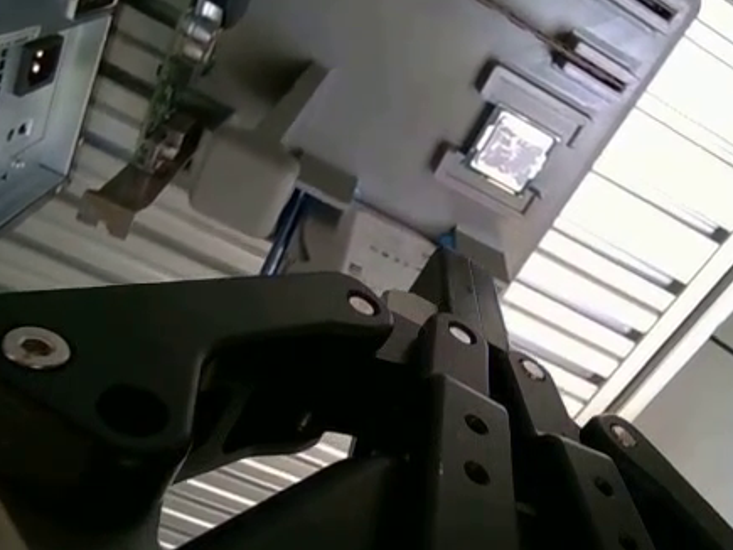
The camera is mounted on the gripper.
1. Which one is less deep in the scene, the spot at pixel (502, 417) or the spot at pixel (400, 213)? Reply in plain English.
In the comparison between the spot at pixel (502, 417) and the spot at pixel (400, 213), the closer to the camera is the spot at pixel (502, 417).
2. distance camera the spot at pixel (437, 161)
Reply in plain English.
The distance between the camera and the spot at pixel (437, 161) comes out to 0.353 m.
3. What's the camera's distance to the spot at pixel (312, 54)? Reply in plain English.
The camera sees the spot at pixel (312, 54) at a depth of 0.334 m.
